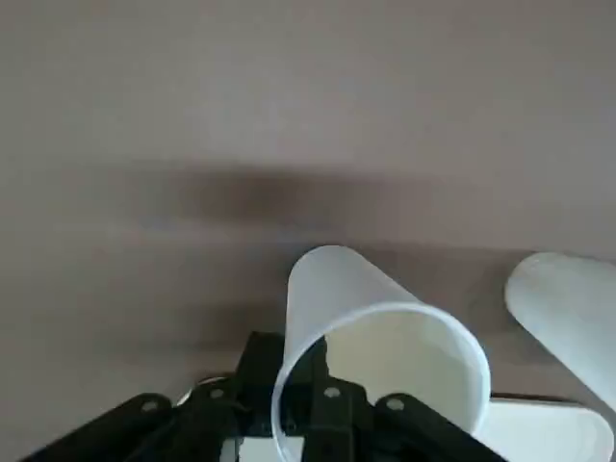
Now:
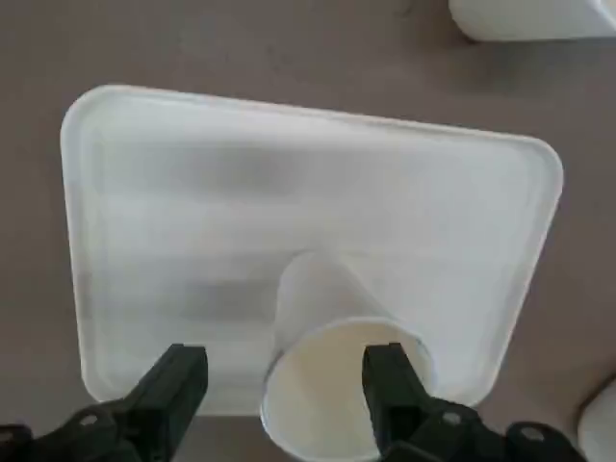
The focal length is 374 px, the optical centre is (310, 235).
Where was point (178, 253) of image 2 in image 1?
out of view
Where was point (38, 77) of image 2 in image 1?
[155, 371]
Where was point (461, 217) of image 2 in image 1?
out of view
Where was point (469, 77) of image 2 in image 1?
[522, 356]
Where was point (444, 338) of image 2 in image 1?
out of view
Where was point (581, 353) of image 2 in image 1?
out of view
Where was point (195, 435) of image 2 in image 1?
out of view
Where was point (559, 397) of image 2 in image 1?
out of view
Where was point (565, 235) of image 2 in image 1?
out of view
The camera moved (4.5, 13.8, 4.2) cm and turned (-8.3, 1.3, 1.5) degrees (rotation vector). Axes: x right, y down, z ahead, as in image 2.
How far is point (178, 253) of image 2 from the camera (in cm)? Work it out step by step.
Same point in image 1: out of view, so can't triangulate
Estimated depth ≈ 23.7 cm
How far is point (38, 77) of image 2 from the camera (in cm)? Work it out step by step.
Same point in image 1: (155, 371)
Lens distortion: small
Without the rotation = (155, 371) rotated by (8.3, -1.3, -1.5) degrees = (154, 317)
Shift in y = 317 − 77 = 240 px
Pixels from centre = 317 − 235 = 82 px
Depth = (focal length × move down − pixels from centre × move ahead) / shift = (374 × 13.8 − 82 × 4.2) / 240 = (5161.2 − 344.4) / 240 = 4816.8 / 240 = 20.1 cm
